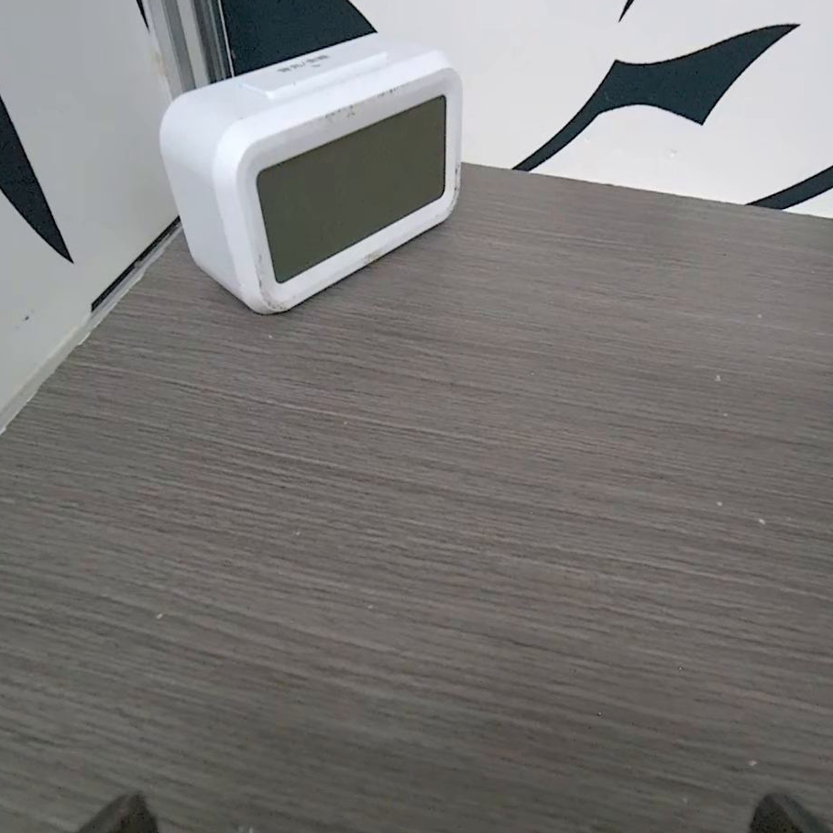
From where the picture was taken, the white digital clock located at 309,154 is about 24.8 centimetres away.
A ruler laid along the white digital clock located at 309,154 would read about 13.9 centimetres.
